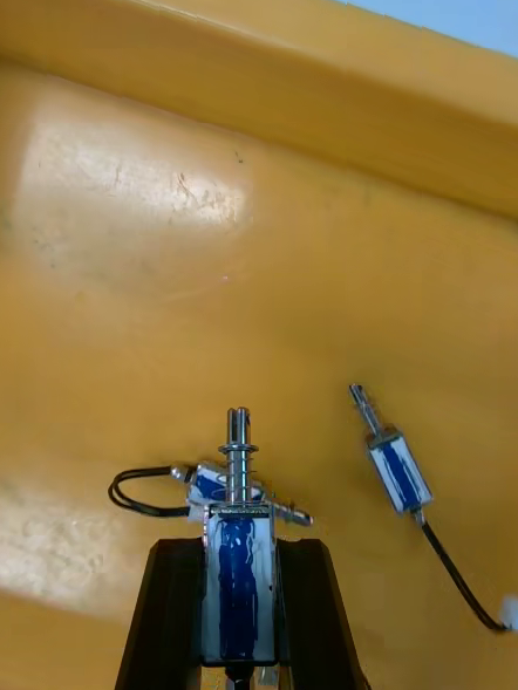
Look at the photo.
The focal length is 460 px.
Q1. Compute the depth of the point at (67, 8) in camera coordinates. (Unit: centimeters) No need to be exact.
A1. around 12cm

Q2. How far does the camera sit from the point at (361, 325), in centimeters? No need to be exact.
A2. around 19cm

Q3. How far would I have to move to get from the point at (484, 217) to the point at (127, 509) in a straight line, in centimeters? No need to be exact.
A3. around 19cm

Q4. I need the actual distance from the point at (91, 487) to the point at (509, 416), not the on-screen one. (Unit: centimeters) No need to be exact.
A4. around 18cm

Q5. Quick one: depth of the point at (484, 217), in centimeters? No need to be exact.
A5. around 18cm

